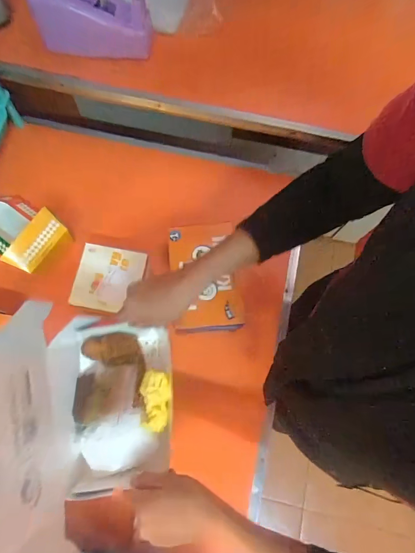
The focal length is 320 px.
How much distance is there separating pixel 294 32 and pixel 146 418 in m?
1.14

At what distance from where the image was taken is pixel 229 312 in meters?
0.50

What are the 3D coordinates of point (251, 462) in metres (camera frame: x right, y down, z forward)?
(0.070, 0.304, 0.513)

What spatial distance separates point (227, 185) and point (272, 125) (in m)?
0.14

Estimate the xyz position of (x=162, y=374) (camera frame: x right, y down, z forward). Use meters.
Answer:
(-0.059, 0.126, 0.400)

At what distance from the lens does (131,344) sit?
42.4 cm

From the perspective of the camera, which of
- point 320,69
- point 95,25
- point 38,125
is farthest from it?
point 320,69

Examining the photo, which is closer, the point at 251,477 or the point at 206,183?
the point at 251,477

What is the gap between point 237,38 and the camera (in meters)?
1.01

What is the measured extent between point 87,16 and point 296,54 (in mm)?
816

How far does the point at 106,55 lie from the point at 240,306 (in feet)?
1.73

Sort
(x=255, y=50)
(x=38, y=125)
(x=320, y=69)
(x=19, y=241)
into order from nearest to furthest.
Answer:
(x=19, y=241), (x=38, y=125), (x=255, y=50), (x=320, y=69)

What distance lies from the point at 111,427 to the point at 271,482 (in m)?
0.25

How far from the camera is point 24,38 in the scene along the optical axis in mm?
630

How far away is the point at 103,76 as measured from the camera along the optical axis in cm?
69.6

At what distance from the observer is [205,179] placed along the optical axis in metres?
0.66

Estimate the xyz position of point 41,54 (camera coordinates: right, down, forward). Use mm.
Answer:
(-342, -452, 666)

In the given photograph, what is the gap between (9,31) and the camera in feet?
2.05

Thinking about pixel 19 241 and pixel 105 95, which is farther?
pixel 105 95

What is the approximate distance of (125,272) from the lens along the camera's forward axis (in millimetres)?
528

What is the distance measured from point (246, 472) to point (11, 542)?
0.35 meters

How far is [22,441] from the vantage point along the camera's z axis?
0.983 feet
